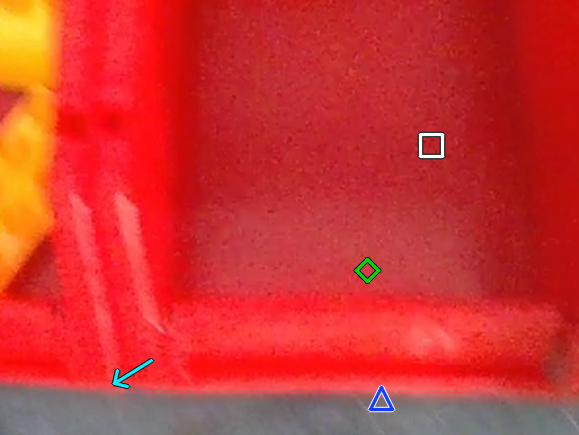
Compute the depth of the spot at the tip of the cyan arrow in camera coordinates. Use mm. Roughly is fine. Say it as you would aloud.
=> one hundred ninety-six millimetres
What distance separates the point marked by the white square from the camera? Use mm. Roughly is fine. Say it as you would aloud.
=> two hundred forty-one millimetres
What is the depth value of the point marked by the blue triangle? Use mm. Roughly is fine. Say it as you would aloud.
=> two hundred twenty-six millimetres
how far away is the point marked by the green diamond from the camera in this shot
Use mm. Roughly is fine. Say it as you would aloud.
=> two hundred thirty-three millimetres
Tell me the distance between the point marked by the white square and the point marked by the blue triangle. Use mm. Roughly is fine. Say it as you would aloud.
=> seventy-seven millimetres
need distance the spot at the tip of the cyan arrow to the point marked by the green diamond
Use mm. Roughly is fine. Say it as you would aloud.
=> eighty-three millimetres
